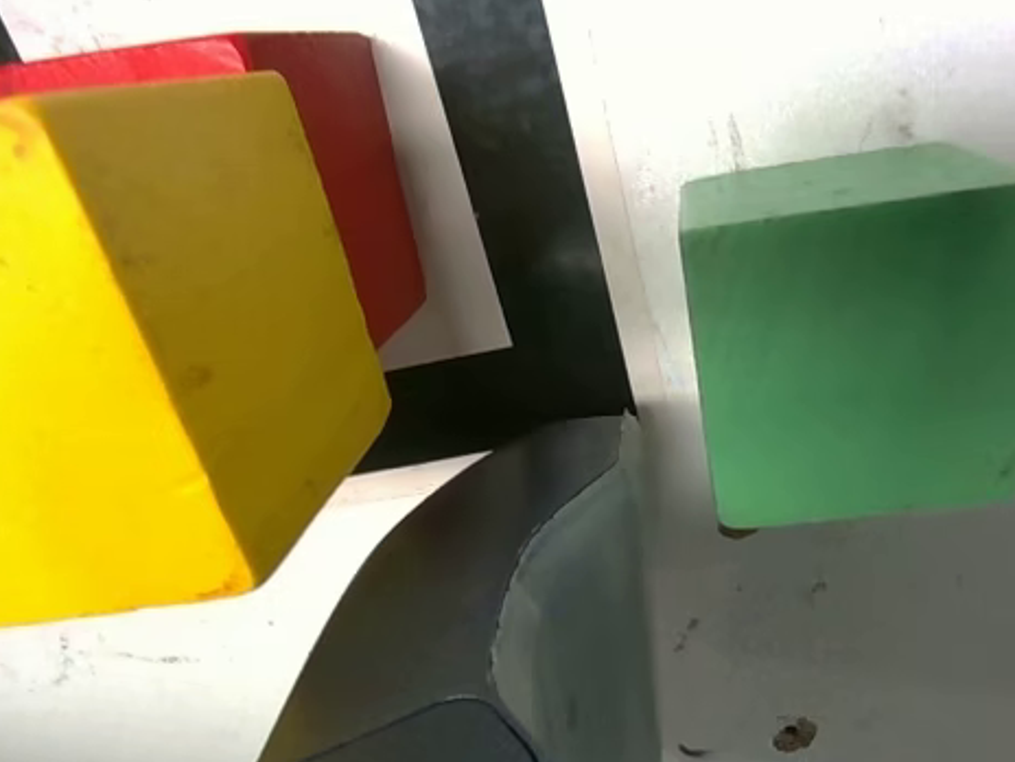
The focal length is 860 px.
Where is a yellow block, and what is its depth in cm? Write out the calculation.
Pixel: (162, 393)
Opposite edges: (119, 87), (170, 599)
Size in the image = √((170 - 119)² + (599 - 87)²) = 515 px
Physical size ≈ 4.1 cm
Distance from the camera = focal length · physical size / size in the image = 860 · 4.1 / 515 = 6.8 cm
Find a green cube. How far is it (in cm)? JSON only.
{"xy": [862, 290], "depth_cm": 9.9}
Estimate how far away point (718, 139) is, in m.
0.129
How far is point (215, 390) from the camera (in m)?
0.072
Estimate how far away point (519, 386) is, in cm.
15.0
